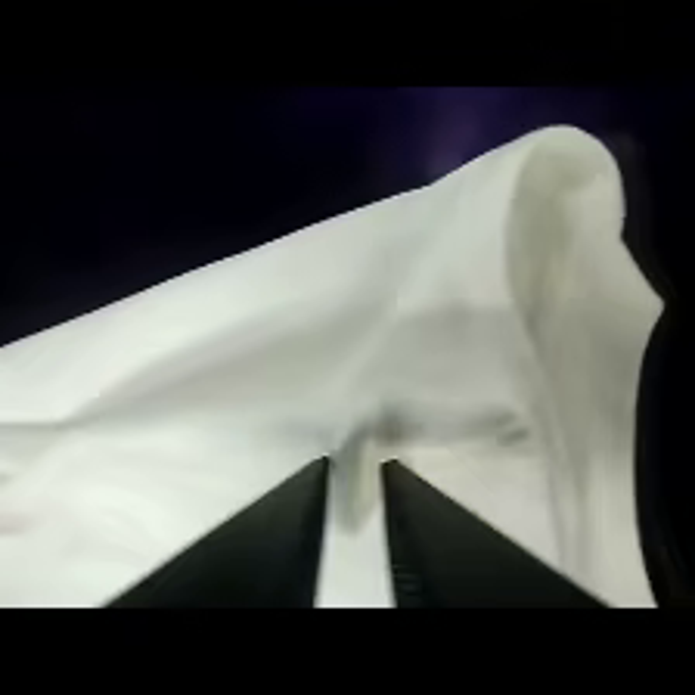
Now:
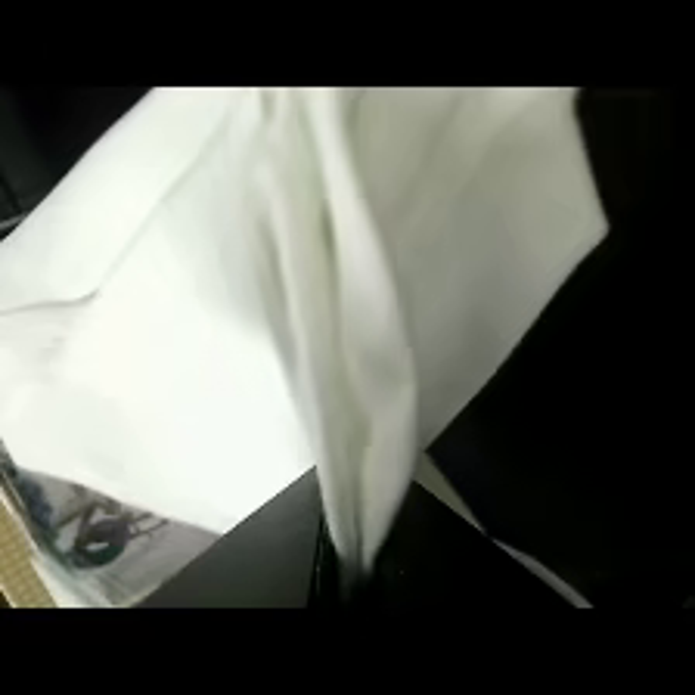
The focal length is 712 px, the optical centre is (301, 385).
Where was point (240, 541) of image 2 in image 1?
on the gripper
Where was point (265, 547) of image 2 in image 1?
on the gripper
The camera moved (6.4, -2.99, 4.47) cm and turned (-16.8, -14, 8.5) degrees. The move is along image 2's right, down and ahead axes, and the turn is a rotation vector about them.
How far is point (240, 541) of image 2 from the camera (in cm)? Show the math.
Match in image 1: it moves with the camera, so can't triangulate
Depth ≈ 12.5 cm
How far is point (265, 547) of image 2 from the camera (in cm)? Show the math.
Match in image 1: it moves with the camera, so can't triangulate
Depth ≈ 12.0 cm
